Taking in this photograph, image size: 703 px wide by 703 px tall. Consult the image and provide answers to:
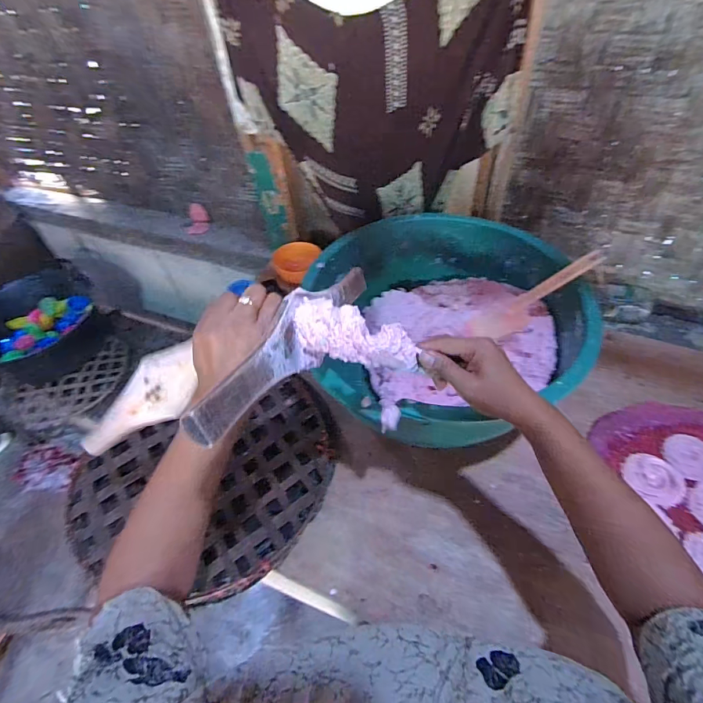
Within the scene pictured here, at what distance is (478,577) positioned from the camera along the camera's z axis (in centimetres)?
53.6

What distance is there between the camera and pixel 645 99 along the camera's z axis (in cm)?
64.6

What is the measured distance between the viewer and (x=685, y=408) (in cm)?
67.7

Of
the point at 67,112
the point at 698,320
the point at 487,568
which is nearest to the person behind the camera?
the point at 487,568

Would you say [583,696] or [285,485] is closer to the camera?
[583,696]

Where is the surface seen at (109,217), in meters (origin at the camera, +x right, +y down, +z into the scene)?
(-0.887, -0.490, 1.451)

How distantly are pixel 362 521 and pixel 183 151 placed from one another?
1.16 meters

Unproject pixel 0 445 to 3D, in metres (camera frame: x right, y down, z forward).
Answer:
(-1.585, 0.424, 1.791)

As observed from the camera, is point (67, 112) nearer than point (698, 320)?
No

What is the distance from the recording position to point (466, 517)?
598 millimetres

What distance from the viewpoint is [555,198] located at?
82.2 centimetres

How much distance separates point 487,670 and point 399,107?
0.76m

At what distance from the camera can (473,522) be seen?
59.4 centimetres

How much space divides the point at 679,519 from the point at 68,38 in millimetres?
1685

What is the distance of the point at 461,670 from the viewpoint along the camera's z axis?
12.03 inches

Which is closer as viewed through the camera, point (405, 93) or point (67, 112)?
point (405, 93)

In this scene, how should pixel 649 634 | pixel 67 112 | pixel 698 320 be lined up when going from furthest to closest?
pixel 67 112 → pixel 698 320 → pixel 649 634

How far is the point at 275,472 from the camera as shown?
601 mm

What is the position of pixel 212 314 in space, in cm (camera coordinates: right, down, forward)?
(-12.8, -3.4, 36.2)

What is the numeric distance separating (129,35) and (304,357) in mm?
1096

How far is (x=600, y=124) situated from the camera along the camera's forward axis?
69.5 centimetres

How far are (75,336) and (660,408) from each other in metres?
1.56

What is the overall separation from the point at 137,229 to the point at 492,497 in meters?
1.44
